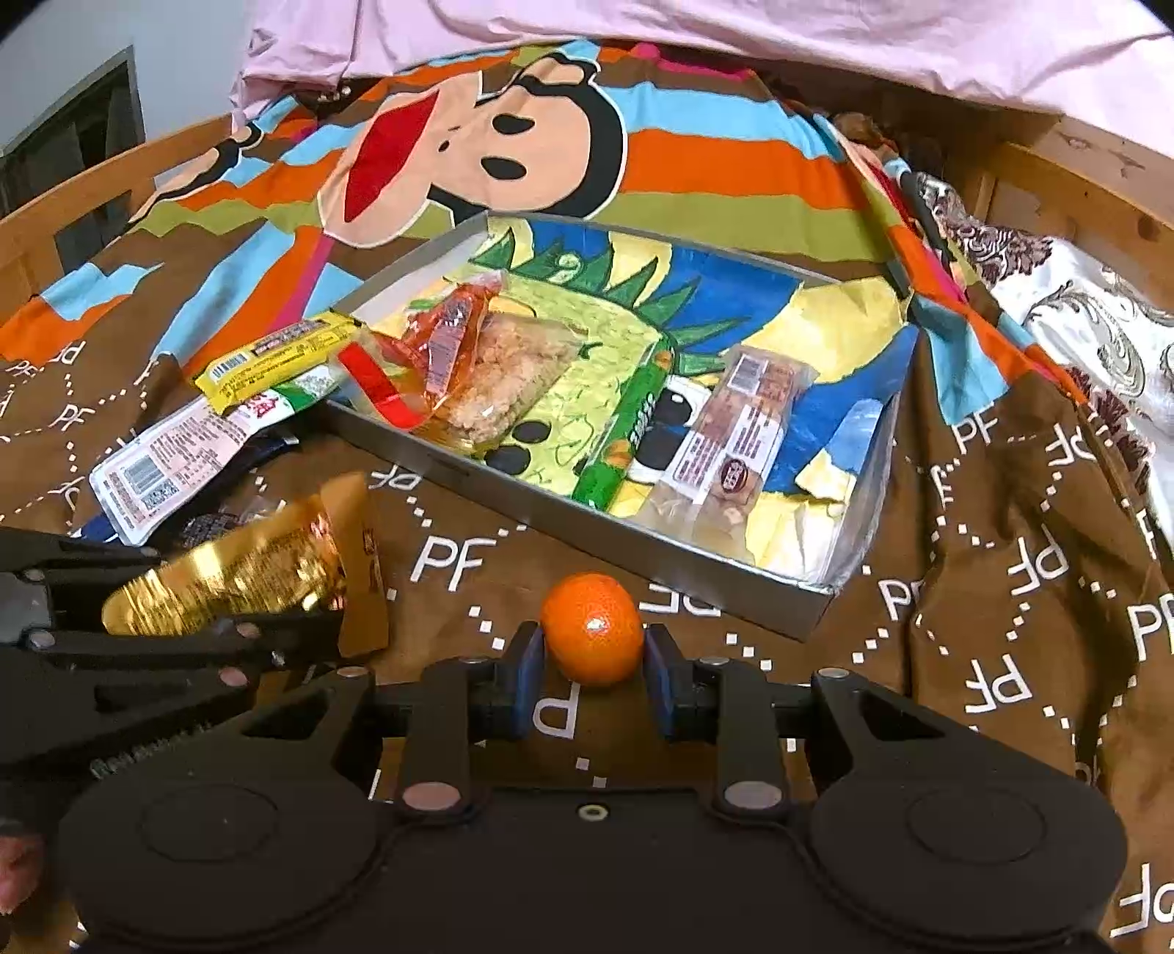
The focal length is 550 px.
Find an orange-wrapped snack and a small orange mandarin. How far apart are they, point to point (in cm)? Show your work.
Orange-wrapped snack: pixel (413, 372), depth ≈ 26.7 cm
Small orange mandarin: pixel (593, 627), depth ≈ 13.8 cm
Difference across the image ≈ 13.6 cm
Depth difference = 26.7 − 13.8 = 12.9 cm
Distance = √(difference across the image² + depth difference²) = √(13.6² + 12.9²) = 18.7 cm
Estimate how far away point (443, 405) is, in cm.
27.1
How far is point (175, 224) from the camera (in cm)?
40.2
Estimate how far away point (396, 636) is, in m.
0.201
